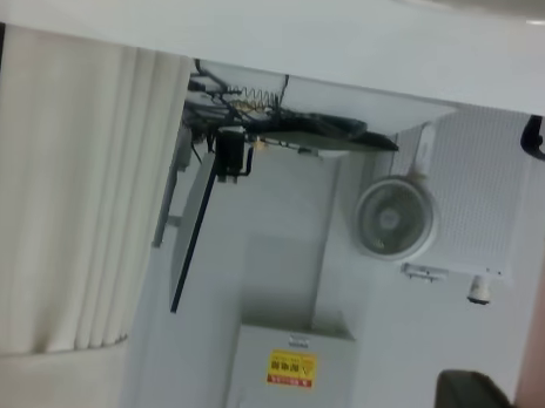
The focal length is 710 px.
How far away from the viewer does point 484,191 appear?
286.7 cm

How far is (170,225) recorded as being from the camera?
6.153ft

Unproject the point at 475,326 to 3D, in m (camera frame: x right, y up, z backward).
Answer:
(0.846, -0.516, -3.034)

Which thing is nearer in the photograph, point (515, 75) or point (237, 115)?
point (515, 75)

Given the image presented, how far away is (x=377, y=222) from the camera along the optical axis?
2.407m

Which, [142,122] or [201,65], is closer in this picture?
[142,122]

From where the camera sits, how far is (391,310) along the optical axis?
120.41 inches

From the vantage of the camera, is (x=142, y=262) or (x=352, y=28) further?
(x=142, y=262)

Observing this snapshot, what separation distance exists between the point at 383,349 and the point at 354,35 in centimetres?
268.1

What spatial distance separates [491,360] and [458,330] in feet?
0.599

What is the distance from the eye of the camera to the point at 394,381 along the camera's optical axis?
10.017 feet

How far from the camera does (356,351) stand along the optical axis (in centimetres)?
305.5

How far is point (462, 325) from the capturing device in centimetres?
303.8

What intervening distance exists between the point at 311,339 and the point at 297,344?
0.064 metres

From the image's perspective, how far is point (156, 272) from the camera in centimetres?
311.0

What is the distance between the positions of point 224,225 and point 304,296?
0.463 m

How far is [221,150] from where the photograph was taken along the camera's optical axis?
2.174 m

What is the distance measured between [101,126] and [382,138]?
104.4 centimetres

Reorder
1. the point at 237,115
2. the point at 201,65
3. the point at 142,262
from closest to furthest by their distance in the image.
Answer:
1. the point at 142,262
2. the point at 201,65
3. the point at 237,115

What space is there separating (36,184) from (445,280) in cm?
256.8

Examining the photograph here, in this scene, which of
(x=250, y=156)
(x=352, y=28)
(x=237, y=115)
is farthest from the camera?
(x=250, y=156)

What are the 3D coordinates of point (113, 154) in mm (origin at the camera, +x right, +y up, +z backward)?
(-158, 50, -708)

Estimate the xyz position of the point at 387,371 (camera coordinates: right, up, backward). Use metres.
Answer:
(0.487, -0.715, -3.055)
